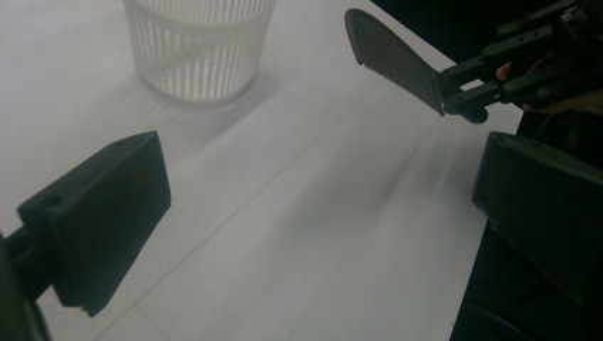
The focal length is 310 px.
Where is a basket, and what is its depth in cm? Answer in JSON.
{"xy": [198, 43], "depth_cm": 23.1}
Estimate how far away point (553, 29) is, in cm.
24.2
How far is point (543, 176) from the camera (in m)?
0.07
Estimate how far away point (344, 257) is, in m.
0.26
